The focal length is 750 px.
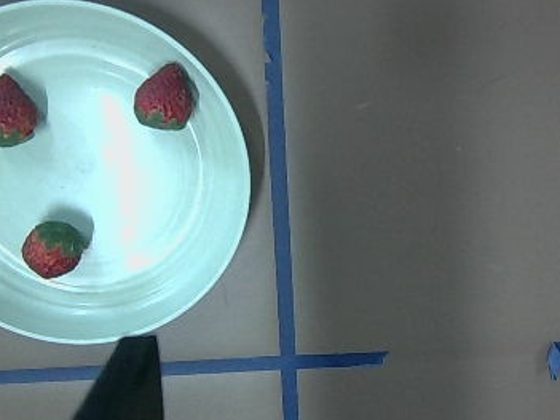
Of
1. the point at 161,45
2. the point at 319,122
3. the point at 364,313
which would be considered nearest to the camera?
the point at 161,45

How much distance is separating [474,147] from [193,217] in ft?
0.555

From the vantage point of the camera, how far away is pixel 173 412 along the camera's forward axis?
1.609 ft

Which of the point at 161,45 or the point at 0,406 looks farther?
the point at 0,406

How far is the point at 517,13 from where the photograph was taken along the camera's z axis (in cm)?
40.6

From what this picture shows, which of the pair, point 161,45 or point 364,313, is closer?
point 161,45

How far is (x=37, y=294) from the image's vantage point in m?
0.451

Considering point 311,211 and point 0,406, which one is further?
point 0,406

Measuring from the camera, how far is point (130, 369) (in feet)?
0.432

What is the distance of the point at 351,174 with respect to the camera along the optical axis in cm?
43.8

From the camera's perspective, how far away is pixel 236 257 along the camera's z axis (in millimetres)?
456

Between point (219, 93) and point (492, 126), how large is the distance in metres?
0.159

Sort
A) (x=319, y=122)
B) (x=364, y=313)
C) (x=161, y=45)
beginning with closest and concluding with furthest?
(x=161, y=45) → (x=319, y=122) → (x=364, y=313)

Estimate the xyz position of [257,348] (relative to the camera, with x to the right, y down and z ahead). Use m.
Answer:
(-0.014, 0.087, 0.475)

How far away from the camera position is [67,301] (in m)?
0.452

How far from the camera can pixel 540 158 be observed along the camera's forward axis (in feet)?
1.413

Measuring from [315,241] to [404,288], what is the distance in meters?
0.063

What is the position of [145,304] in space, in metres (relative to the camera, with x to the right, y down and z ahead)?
(-0.078, 0.055, 0.447)

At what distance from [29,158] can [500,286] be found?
290 mm

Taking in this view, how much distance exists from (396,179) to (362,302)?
8.1 centimetres

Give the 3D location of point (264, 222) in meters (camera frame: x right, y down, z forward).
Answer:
(-0.009, 0.008, 0.449)

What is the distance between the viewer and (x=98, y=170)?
1.430ft

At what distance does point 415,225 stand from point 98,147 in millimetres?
191
